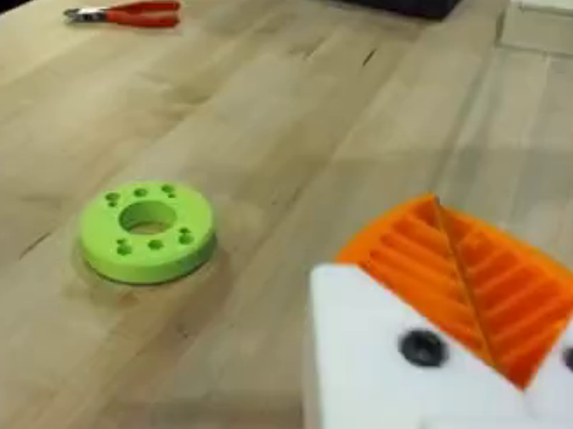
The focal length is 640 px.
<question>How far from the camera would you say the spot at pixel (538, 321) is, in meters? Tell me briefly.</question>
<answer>0.135 m from the camera.</answer>
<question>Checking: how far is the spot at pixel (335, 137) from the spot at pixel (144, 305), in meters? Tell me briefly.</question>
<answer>About 0.242 m, straight-line.</answer>
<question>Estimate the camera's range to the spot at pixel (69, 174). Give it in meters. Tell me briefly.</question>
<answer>I'd estimate 0.493 m.</answer>
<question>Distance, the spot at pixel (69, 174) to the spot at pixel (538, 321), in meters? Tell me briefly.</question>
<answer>Roughly 0.424 m in a straight line.</answer>
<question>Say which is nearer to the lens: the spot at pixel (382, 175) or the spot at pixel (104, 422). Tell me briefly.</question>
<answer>The spot at pixel (104, 422), it seems.</answer>
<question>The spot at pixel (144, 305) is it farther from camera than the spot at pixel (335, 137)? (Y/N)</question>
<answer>N</answer>
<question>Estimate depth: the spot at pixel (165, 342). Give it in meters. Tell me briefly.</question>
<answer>Looks like 0.366 m.</answer>
